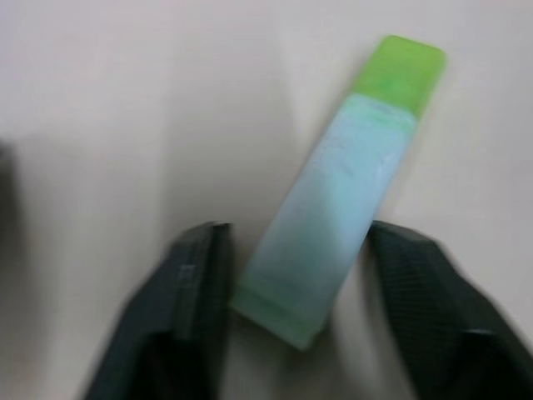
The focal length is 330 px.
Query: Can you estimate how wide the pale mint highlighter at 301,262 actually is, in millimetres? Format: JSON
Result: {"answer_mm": 23}
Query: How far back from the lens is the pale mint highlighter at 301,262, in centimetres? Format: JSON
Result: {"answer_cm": 8.1}
